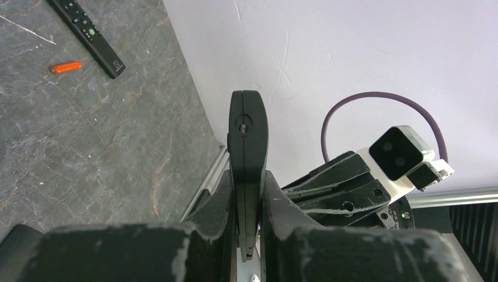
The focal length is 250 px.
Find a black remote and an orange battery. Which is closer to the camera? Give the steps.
Black remote: at (80, 17), depth: about 36.6 cm
Orange battery: at (59, 69), depth: about 32.8 cm
Compare the depths: 32.8 < 36.6
Answer: orange battery
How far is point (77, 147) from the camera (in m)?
0.345
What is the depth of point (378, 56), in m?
0.623
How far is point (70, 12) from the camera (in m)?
0.354
